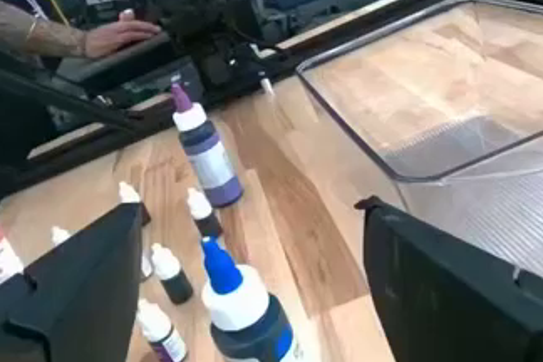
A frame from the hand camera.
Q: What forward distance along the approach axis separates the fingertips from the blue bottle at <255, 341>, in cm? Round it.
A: 9 centimetres
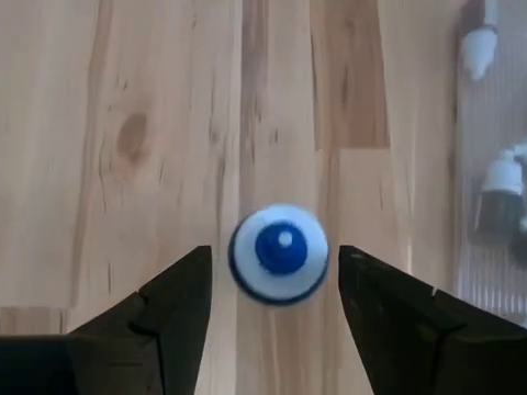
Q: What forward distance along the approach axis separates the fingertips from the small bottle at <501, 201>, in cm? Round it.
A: 7 centimetres
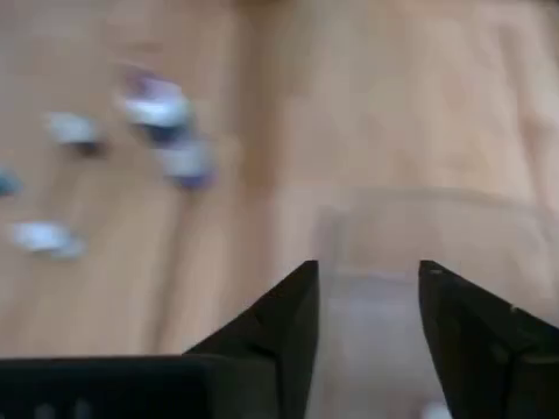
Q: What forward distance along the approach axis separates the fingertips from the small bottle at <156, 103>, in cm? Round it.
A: 15 centimetres
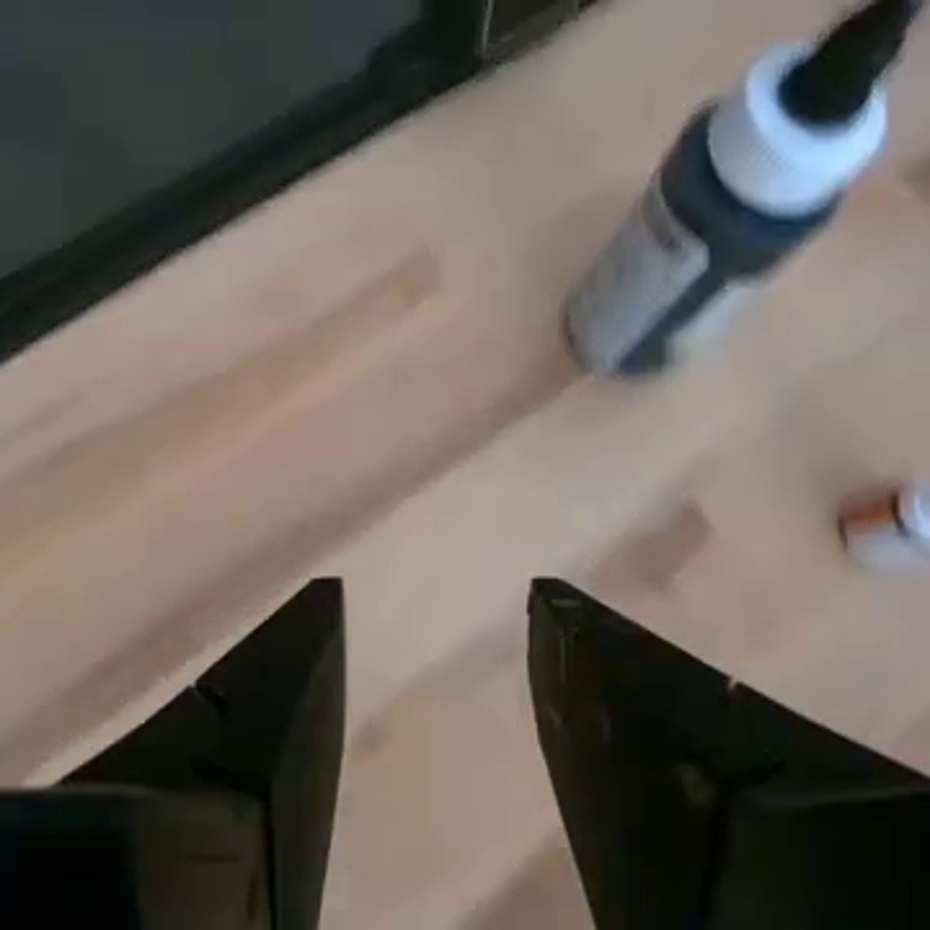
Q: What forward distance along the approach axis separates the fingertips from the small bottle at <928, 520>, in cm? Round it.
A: 8 centimetres
